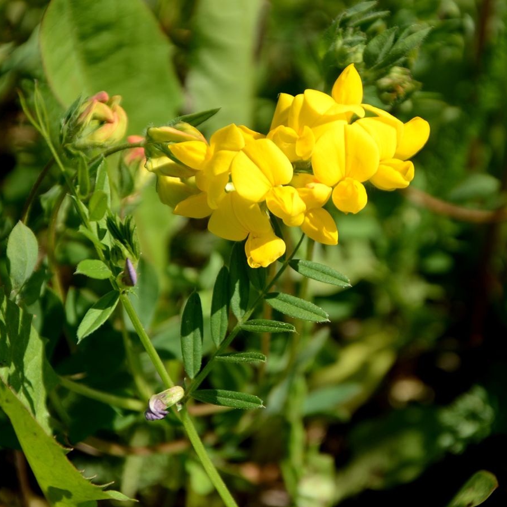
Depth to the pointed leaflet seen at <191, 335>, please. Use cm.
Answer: 18.3cm
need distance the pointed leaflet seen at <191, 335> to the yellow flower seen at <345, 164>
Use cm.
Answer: 4.0cm
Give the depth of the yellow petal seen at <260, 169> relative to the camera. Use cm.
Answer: 16.8cm
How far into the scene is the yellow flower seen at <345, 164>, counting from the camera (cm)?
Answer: 17.0cm
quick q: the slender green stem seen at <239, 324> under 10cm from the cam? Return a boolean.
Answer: false
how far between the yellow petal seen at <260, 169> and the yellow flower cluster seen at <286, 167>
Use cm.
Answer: 0.4cm
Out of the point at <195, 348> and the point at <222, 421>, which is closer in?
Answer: the point at <195, 348>
